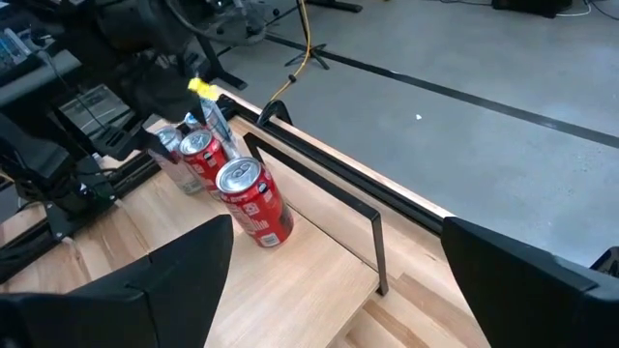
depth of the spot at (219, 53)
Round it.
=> 10 ft
